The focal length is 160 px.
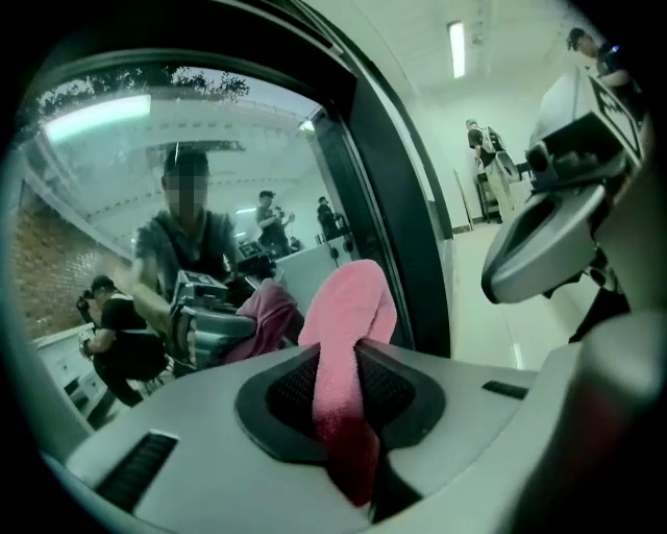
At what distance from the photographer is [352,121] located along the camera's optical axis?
0.270 meters

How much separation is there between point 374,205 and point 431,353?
0.403m

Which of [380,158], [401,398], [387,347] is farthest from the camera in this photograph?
[380,158]

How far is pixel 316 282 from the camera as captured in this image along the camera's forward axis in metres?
1.076

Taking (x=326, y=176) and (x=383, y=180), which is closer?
(x=383, y=180)

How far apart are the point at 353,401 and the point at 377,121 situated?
41.7 centimetres

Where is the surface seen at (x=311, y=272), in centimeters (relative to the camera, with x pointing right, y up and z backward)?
(-16.2, -5.5, -105.2)

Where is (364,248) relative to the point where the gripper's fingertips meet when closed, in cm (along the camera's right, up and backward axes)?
(6.2, 9.1, -25.8)

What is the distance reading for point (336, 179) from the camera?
0.346 meters

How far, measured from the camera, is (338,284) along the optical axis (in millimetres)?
116

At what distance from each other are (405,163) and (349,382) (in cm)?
33.7

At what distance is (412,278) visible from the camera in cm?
32.5

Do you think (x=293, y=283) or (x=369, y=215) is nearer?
(x=369, y=215)

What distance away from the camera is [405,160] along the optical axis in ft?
0.814

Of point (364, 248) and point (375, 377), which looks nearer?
point (375, 377)

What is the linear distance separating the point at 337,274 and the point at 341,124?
1.189ft

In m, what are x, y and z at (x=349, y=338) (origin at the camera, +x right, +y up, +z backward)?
(0.010, -0.048, -0.096)

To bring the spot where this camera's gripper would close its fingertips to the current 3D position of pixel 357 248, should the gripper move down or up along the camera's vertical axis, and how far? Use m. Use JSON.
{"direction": "up", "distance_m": 0.092}

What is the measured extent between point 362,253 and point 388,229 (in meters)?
0.088

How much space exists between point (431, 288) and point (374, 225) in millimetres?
185

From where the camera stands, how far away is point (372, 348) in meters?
0.087

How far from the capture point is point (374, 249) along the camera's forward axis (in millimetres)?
354

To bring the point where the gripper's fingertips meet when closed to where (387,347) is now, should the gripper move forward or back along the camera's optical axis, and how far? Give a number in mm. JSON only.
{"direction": "back", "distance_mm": 23}

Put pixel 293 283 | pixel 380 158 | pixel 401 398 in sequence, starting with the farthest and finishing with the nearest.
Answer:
pixel 293 283 → pixel 380 158 → pixel 401 398

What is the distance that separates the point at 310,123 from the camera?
0.318 metres

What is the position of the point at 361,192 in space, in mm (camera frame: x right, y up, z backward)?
(57, 158, -322)

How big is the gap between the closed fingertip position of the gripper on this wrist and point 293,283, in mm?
871
